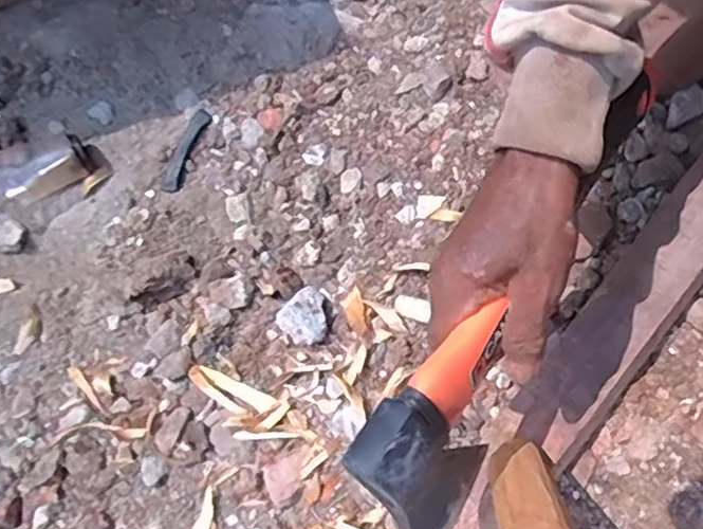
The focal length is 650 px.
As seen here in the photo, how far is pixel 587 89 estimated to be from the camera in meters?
0.318

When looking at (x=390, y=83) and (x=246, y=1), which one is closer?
(x=390, y=83)

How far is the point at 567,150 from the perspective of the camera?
320 mm

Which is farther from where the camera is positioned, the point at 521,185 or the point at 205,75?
the point at 205,75

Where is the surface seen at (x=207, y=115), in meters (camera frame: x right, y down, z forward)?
(-0.144, -0.154, 0.702)

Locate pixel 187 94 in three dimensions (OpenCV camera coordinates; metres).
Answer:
(-0.167, -0.178, 0.715)

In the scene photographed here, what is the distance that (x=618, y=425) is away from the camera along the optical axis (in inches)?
19.04

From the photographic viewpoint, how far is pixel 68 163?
2.284 feet

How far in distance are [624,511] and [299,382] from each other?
288mm

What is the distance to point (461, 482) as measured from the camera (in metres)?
0.389

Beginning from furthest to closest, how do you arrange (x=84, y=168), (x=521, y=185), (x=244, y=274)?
(x=84, y=168) → (x=244, y=274) → (x=521, y=185)

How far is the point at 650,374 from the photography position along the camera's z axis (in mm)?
493

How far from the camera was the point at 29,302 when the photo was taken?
67.6cm

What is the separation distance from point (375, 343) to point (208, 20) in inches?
15.93

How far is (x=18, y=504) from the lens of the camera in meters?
0.594

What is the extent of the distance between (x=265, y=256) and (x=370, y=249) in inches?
3.97

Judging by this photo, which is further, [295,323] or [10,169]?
[10,169]

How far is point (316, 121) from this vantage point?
0.672 metres

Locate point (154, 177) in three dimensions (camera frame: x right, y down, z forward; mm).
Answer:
(-195, -88, 697)

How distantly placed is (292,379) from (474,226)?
0.966 ft

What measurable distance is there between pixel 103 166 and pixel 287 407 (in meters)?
0.324

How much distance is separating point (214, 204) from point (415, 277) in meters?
0.219

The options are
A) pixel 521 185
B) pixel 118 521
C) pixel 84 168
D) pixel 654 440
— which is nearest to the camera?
pixel 521 185
